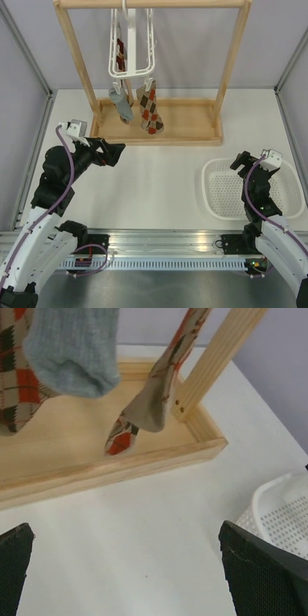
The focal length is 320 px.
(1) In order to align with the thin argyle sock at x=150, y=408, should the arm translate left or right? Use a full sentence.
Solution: To bring the tool in line with the thin argyle sock at x=150, y=408, nudge it right.
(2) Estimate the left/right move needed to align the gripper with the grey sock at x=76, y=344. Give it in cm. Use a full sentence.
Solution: To line the gripper up with the grey sock at x=76, y=344, it needs to move 2.9 centimetres to the left.
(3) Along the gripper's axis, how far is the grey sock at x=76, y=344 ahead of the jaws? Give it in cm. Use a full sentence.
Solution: To be level with the grey sock at x=76, y=344, the gripper must still advance 11.2 centimetres.
